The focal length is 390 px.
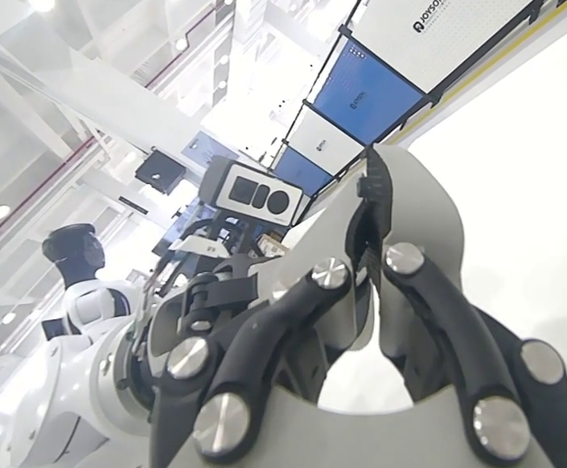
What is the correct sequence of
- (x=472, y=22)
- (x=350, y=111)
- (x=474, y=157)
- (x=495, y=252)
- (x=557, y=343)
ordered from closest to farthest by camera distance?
(x=557, y=343)
(x=495, y=252)
(x=474, y=157)
(x=472, y=22)
(x=350, y=111)

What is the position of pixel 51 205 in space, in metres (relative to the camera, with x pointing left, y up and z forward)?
(3.505, 0.561, 6.831)

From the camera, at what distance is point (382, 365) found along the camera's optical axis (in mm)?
365

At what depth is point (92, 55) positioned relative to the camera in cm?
593.9

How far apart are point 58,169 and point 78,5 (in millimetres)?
2604

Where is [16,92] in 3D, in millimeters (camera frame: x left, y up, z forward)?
(3427, 1980, 5616)

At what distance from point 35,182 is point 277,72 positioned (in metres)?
4.289

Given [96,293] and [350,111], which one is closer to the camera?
[96,293]

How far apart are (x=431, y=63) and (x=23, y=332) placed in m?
7.888

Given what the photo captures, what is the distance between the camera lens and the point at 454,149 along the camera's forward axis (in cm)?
46.7

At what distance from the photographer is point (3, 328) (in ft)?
24.857

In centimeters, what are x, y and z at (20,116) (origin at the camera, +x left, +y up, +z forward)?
(347.1, 171.1, 582.8)

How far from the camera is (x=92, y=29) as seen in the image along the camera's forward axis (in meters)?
5.723

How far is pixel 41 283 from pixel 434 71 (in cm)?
759.6

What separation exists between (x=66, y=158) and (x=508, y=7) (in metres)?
6.977

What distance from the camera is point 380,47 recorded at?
273.5 cm

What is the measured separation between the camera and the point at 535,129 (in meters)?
0.304

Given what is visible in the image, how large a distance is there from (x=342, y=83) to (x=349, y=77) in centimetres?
13.6

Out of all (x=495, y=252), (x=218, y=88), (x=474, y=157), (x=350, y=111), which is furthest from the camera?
(x=218, y=88)

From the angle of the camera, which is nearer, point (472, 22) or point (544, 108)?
point (544, 108)

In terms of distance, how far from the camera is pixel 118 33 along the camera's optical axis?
20.191ft

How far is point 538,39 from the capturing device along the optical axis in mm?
1655

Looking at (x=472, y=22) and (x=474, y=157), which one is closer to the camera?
(x=474, y=157)
